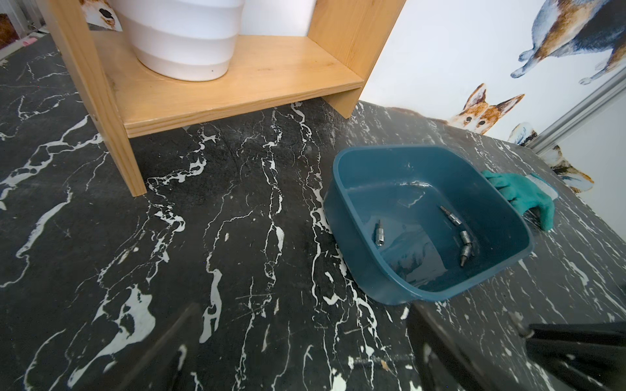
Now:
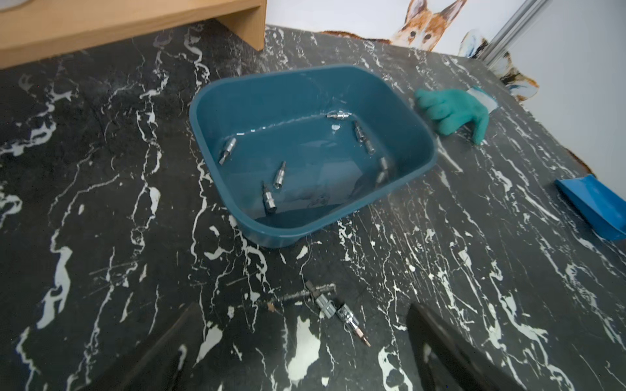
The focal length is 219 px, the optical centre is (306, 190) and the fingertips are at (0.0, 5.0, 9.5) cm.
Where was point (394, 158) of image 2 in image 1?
[475, 234]
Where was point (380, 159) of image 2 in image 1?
[461, 232]
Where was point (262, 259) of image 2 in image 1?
[372, 313]
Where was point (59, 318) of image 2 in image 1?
[215, 337]
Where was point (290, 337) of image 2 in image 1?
out of view
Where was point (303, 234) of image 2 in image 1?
[440, 298]
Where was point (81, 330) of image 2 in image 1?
[232, 353]
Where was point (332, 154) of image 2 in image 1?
[420, 220]
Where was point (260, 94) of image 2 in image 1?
[370, 161]
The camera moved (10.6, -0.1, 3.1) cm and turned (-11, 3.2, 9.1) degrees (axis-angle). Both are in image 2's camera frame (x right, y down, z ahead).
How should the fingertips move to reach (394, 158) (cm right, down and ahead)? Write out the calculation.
Same point in image 1: (475, 234)
Lens distortion: small
Corrected for the turn = (475, 234) rotated by (11, -3.2, -9.1) degrees = (456, 166)
Parallax in x = 456 - 394 = 62 px
Pixels from centre = 456 - 306 = 150 px
Depth = (focal length × move right - pixels from centre × move ahead) / parallax = (219 × 10.6 - 150 × 3.1) / 62 = (2321.4 - 465) / 62 = 1856.4 / 62 = 29.9 cm
Right of the camera ≈ 12.0 cm
Down from the camera ≈ -4.2 cm
Offset = (right, down, depth) - fingertips = (12.0, -4.2, 29.9) - (0.0, 5.0, 9.5) = (12.0, -9.2, 20.4) cm
Would closing now pinch that exact spot? no
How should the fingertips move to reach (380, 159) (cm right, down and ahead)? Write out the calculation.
Same point in image 1: (461, 232)
Lens distortion: small
Corrected for the turn = (461, 232) rotated by (11, -3.2, -9.1) degrees = (443, 166)
Parallax in x = 443 - 380 = 63 px
Pixels from centre = 443 - 306 = 137 px
Depth = (focal length × move right - pixels from centre × move ahead) / parallax = (219 × 10.6 - 137 × 3.1) / 63 = (2321.4 - 424.7) / 63 = 1896.7 / 63 = 30.1 cm
Right of the camera ≈ 10.2 cm
Down from the camera ≈ -4.1 cm
Offset = (right, down, depth) - fingertips = (10.2, -4.1, 30.1) - (0.0, 5.0, 9.5) = (10.2, -9.1, 20.6) cm
Would closing now pinch that exact spot? no
